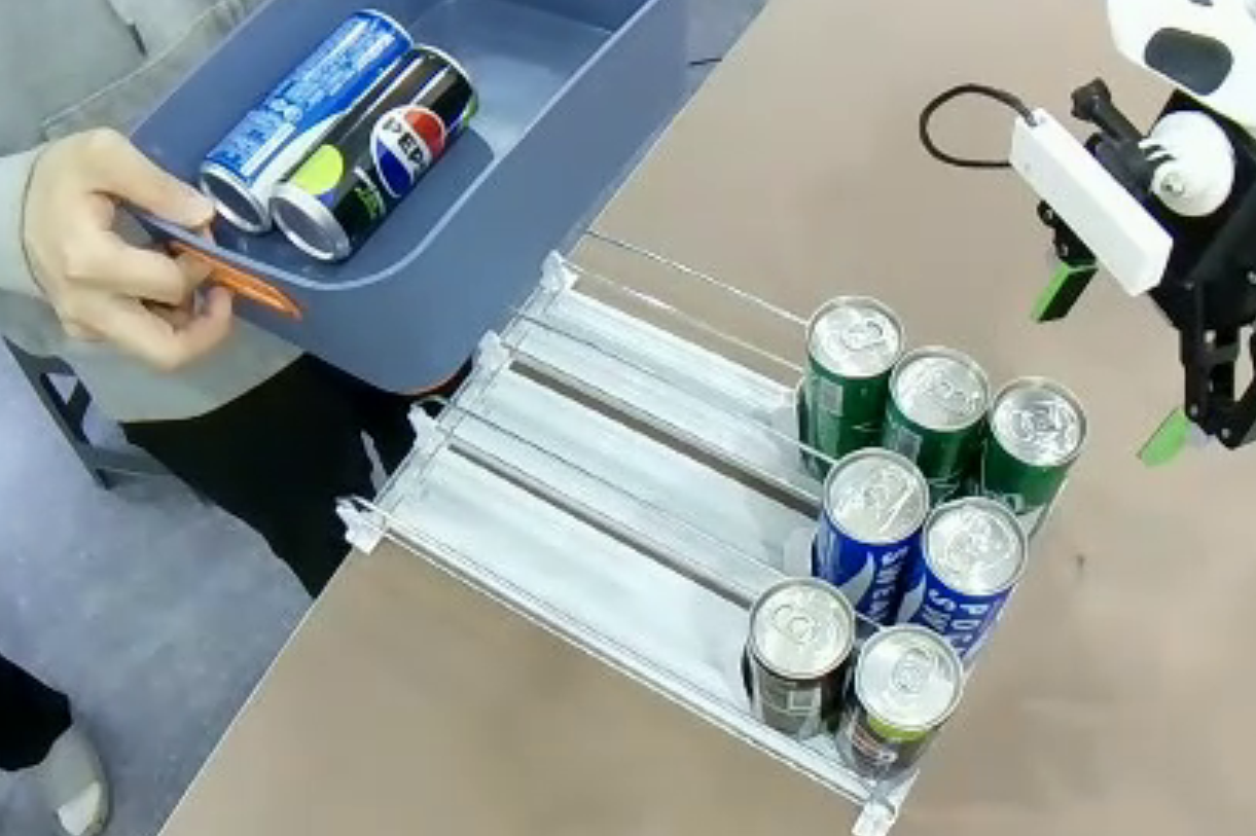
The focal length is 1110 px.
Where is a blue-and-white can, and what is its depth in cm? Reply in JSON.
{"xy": [970, 566], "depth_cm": 50.5}
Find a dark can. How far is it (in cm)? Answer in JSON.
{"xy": [399, 128], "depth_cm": 50.9}
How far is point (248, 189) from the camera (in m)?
0.484
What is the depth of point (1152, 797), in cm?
58.7
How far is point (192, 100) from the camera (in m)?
0.493
